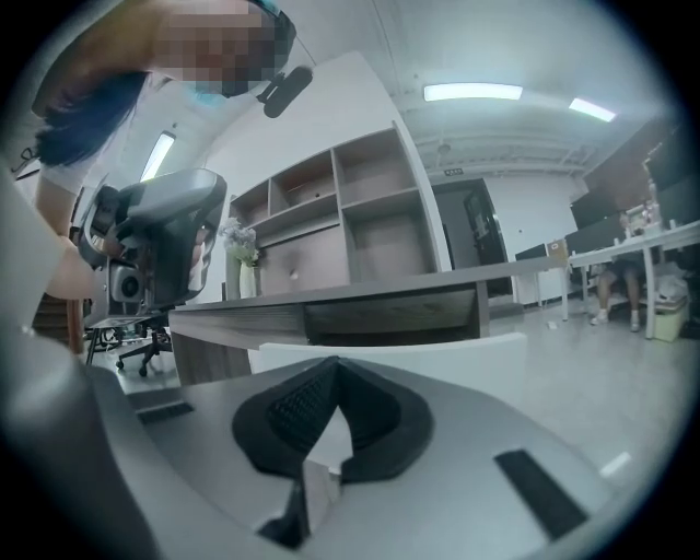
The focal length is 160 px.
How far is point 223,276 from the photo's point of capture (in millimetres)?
1025

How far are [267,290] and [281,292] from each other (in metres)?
0.101

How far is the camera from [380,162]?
627 millimetres

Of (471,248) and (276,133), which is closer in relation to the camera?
(276,133)

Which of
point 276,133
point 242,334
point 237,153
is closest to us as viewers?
point 242,334

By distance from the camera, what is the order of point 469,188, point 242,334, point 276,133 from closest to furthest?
point 242,334, point 276,133, point 469,188

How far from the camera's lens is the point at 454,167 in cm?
224.9

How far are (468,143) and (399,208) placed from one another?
9.273 feet

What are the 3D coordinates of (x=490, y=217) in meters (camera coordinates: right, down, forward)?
(2.802, -1.221, 2.534)

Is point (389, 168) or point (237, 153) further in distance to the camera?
point (237, 153)

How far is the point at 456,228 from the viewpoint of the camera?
9.988 ft

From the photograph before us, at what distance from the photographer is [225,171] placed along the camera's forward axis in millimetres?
1153

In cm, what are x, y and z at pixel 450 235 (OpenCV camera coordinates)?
(214.7, -91.5, 308.0)

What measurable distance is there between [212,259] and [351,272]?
1.210 m

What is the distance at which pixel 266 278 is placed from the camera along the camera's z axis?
32.34 inches

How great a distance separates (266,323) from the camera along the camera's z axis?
28.5 centimetres

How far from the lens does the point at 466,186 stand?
2.750 metres

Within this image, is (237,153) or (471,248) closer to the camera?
(237,153)

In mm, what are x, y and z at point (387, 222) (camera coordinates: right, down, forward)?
(156, -220, 611)

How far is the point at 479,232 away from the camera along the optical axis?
2916 millimetres

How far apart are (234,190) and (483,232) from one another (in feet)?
13.458

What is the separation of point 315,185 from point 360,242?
1.269 ft

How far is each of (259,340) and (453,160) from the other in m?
3.522
